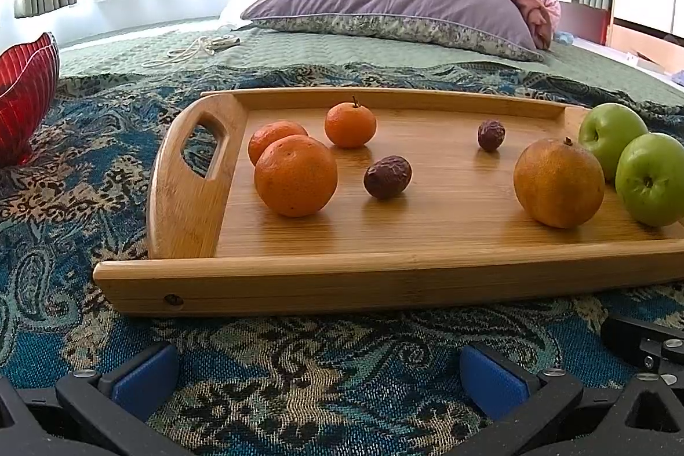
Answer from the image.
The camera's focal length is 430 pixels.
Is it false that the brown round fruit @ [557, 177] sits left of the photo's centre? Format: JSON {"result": "yes"}
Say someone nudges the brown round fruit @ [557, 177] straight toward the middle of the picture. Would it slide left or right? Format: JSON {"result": "left"}
